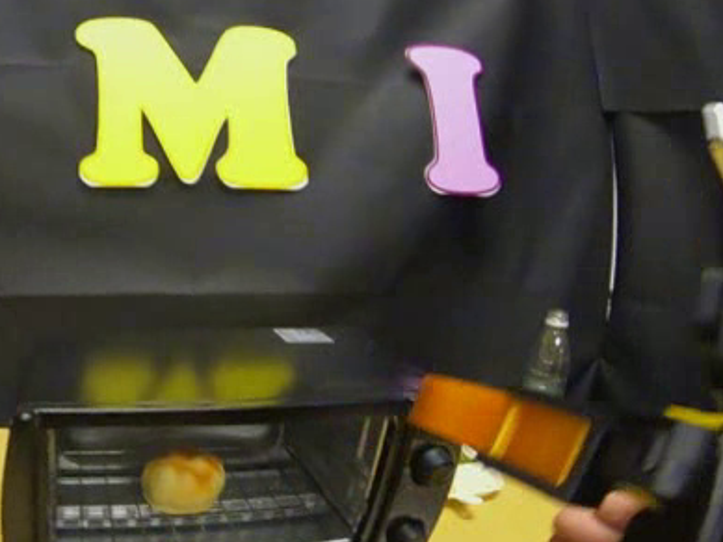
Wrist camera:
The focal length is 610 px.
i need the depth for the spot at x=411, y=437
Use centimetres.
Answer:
40.3 centimetres
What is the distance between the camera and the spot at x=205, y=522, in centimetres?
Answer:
41.9 centimetres
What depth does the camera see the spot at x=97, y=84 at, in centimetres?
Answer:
70.5 centimetres
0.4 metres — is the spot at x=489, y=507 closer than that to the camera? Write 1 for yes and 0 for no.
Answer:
0
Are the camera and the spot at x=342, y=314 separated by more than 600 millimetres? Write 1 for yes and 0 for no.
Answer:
1
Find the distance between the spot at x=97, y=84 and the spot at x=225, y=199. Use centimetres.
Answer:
25.1 centimetres
